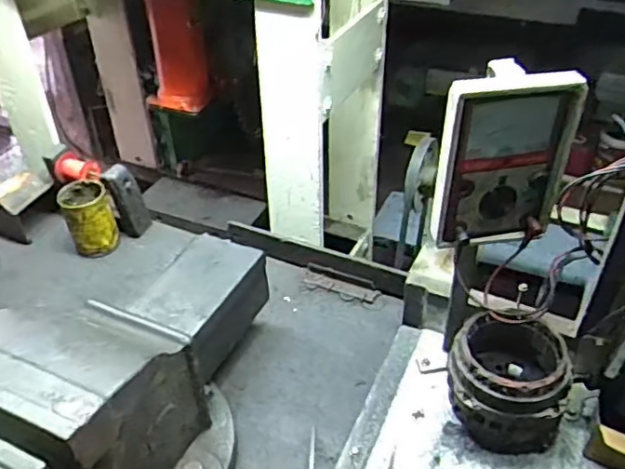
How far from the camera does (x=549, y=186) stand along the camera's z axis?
607mm

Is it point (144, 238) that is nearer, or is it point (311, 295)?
point (311, 295)

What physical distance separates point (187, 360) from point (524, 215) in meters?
0.390

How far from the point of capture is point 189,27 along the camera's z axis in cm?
114.2

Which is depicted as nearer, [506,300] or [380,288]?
[506,300]

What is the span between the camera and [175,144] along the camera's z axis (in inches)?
100.30

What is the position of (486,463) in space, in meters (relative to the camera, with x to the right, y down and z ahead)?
(0.203, 0.267, 0.695)

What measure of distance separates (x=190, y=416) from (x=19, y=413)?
9.23 inches

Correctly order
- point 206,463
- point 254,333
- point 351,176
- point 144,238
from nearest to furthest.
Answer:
point 206,463, point 254,333, point 144,238, point 351,176

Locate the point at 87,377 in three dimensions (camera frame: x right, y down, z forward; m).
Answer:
(-0.195, 0.124, 0.516)

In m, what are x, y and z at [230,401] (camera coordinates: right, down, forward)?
(-0.109, 0.222, 0.793)

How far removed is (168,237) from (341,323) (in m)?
0.356

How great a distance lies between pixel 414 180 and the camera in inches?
38.84

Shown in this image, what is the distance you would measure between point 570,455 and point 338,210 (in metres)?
0.834

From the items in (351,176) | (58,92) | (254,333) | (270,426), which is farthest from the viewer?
(58,92)

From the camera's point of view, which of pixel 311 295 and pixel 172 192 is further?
pixel 172 192

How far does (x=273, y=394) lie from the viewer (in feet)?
2.673

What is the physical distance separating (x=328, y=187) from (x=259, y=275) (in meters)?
0.619

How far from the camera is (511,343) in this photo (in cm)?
76.8

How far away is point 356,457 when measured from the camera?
70.7 cm

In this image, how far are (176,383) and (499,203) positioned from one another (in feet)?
1.275

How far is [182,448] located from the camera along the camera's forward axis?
0.688 meters

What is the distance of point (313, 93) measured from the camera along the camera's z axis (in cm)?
95.6
